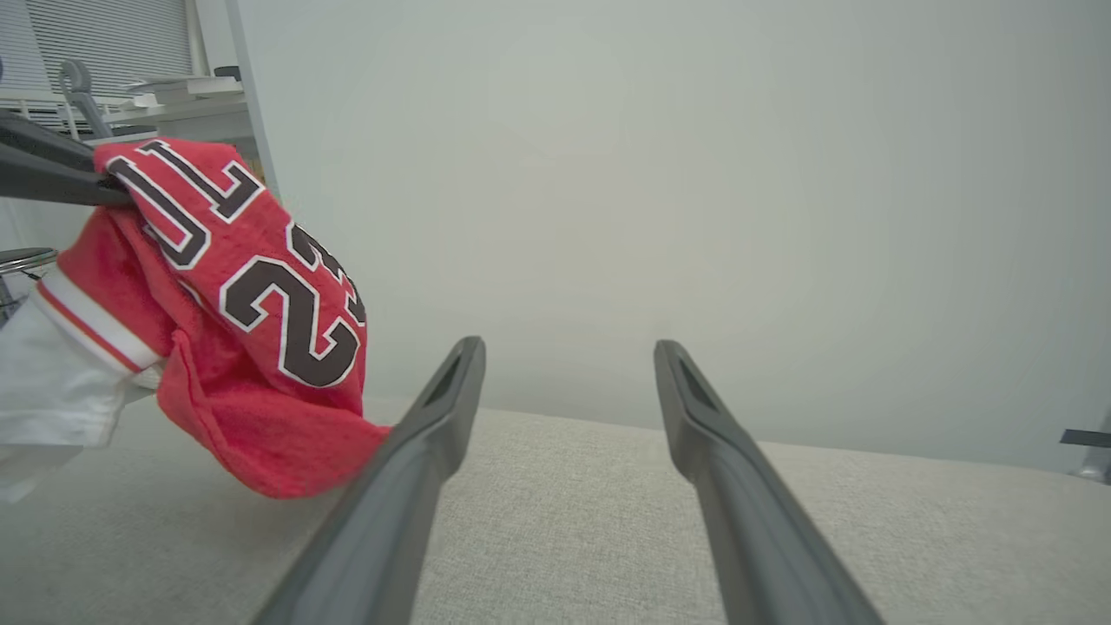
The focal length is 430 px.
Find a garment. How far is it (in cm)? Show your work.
Location: (253, 330)
Edge pixels: (191, 141), (194, 438)
Span in pixels = sqrt((194 - 191)^2 + (438 - 141)^2) = 297 px
Physical span: about 15.6 cm
Distance from the camera = focal length * physical span / span in pixels = 430 * 15.6 / 297 = 22.6 cm
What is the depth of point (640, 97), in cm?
49.7
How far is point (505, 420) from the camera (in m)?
0.443
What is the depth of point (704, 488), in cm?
7.8
